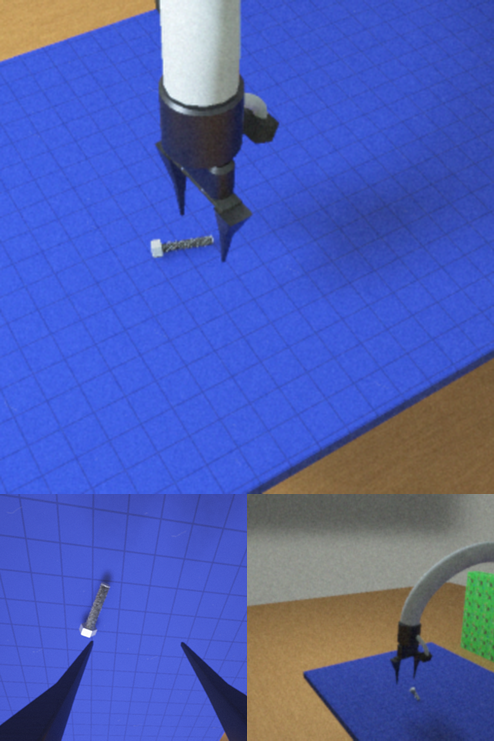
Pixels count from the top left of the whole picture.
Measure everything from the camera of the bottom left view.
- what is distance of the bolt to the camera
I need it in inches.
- 6.8 in.
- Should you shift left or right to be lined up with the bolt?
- Left.
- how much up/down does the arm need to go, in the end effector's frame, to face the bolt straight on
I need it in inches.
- 0.2 in up.
